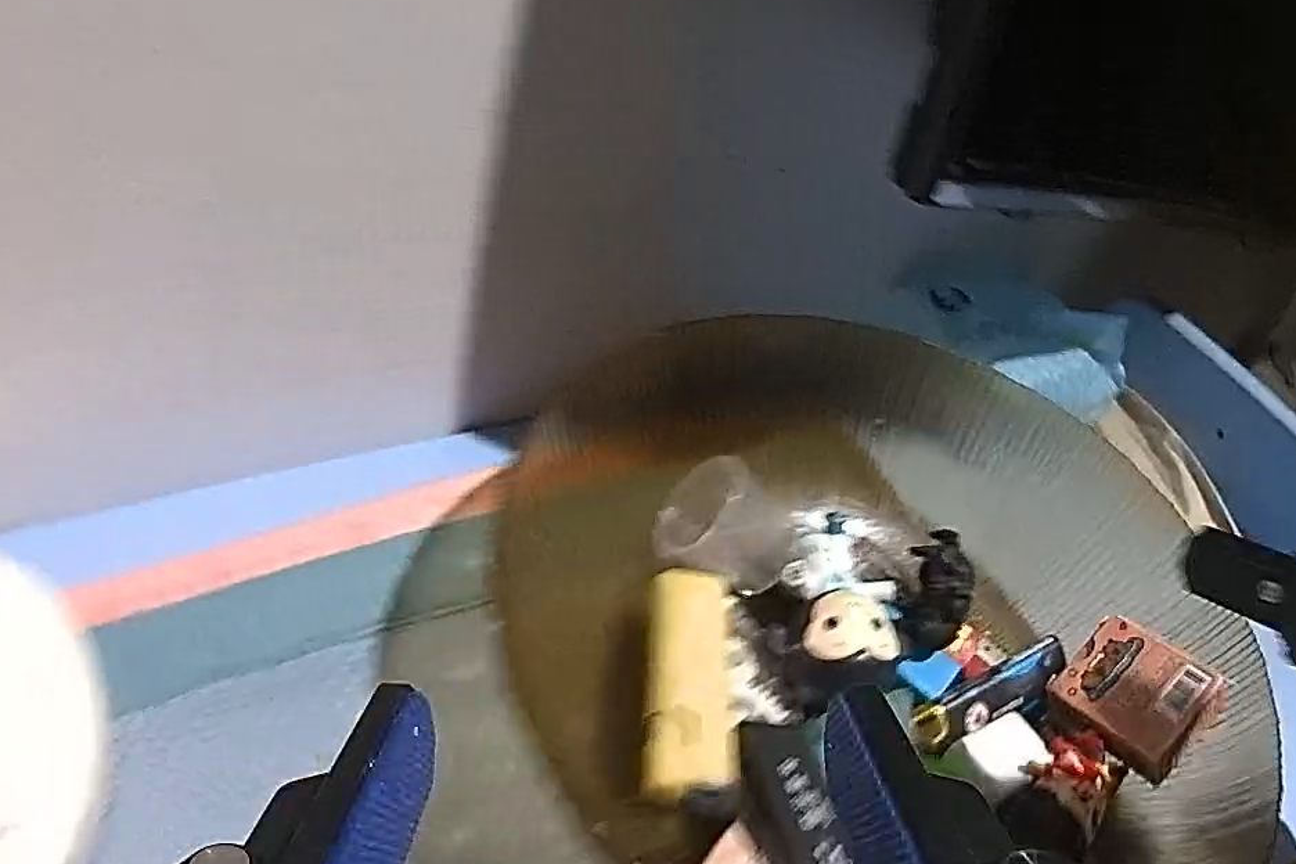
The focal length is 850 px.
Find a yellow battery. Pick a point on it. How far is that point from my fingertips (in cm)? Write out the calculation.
Where the fingertips would meet: at (617, 704), depth ≈ 13.1 cm
Yellow battery: at (684, 684), depth ≈ 23.7 cm
Ahead = object depth - fingertip depth = 23.7 - 13.1 = 10.6 cm
Right of the fingertips ≈ 1.9 cm
Down from the fingertips ≈ 2.3 cm
Straight-line distance = √(ahead² + right² + down²) = √(10.6² + 1.9² + 2.3²) = 11.0 cm
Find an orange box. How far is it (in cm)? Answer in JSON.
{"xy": [1136, 693], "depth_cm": 24.7}
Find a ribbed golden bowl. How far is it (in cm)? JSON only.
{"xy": [1113, 472], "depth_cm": 30.4}
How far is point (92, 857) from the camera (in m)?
0.19
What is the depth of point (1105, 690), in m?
0.26
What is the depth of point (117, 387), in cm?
25.6
